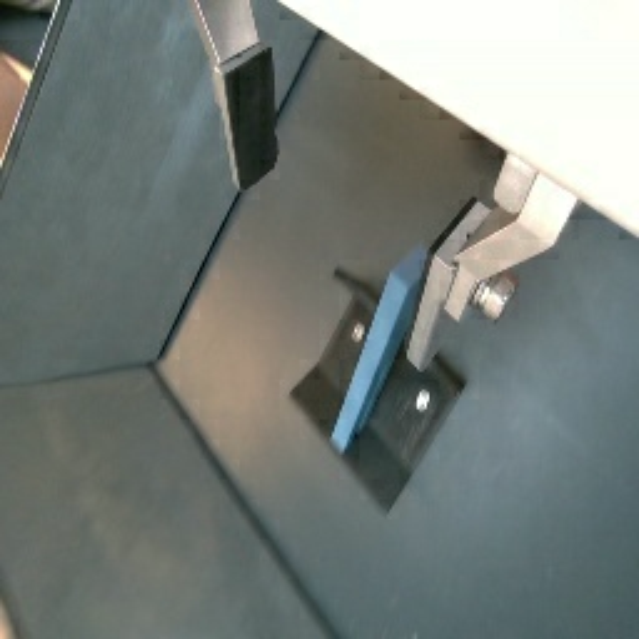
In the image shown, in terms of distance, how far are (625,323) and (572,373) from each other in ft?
0.150

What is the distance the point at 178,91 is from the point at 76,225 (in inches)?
6.23

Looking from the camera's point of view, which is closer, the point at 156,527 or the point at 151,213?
the point at 156,527

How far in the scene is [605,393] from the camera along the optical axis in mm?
301

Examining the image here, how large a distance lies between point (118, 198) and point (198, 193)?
0.085 meters

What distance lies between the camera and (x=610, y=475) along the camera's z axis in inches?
11.71

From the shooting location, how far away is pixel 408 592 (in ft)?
1.166

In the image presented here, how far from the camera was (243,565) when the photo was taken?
1.299 ft

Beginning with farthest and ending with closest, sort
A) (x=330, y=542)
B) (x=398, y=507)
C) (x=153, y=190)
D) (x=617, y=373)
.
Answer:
(x=153, y=190)
(x=330, y=542)
(x=398, y=507)
(x=617, y=373)

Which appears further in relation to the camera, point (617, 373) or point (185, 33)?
point (185, 33)

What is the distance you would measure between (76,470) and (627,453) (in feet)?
1.696

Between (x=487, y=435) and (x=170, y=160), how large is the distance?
1.237 feet

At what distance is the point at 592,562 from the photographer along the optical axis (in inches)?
11.79

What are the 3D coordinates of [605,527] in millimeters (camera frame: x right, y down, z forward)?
(226, 121, 297)

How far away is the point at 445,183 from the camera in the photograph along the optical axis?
0.357m

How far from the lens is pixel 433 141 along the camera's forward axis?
36.3 centimetres

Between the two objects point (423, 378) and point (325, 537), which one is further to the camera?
point (325, 537)

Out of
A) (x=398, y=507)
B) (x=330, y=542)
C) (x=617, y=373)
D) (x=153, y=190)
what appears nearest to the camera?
(x=617, y=373)

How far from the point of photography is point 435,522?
34.8 centimetres

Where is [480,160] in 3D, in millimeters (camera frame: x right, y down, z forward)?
(150, -106, 345)

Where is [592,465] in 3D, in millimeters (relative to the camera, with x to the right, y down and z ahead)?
(220, 86, 302)

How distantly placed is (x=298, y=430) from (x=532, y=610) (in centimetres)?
23.4

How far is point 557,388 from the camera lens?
0.314 m
